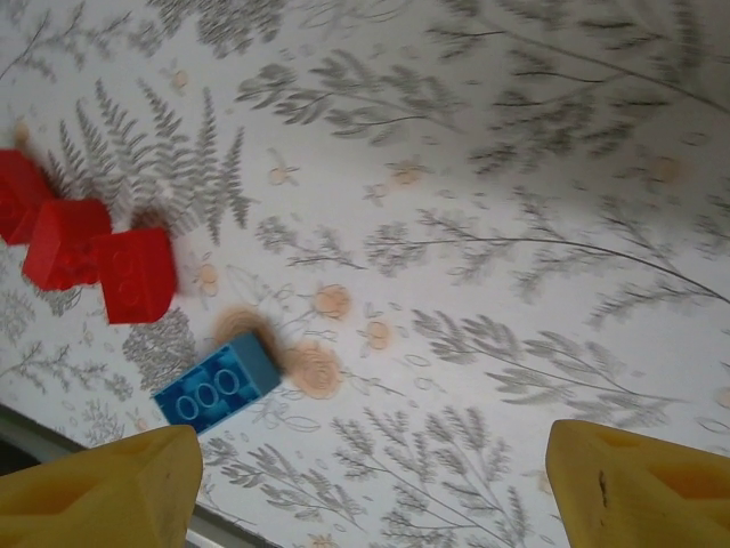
Judging from the image, how far is the red lego at (135, 263) from the blue lego at (236, 376)? A rough figure will do. Answer in a sentence.
A straight line from the red lego at (135, 263) to the blue lego at (236, 376) would be 8 cm long.

Distance of the red lego at (135, 263) from the lens? A rough figure will do. Answer in a sentence.
The estimated depth of the red lego at (135, 263) from the camera is 23 cm.

Hey, how wide's the blue lego at (236, 376)? A rough figure will do. Answer in a sentence.
The estimated width of the blue lego at (236, 376) is 3 cm.

What depth does the camera see the blue lego at (236, 376) at? A rough figure will do. Answer in a sentence.
Relative to the camera, the blue lego at (236, 376) sits at a depth of 21 cm.

